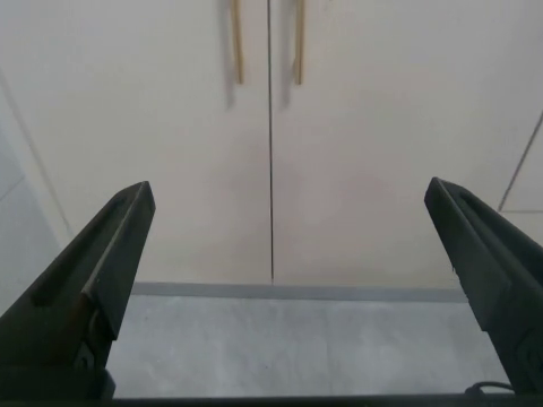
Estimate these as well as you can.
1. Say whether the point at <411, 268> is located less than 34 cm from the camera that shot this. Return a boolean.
false
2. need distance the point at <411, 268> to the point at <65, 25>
68.5 cm
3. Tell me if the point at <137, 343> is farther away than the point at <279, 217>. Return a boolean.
true
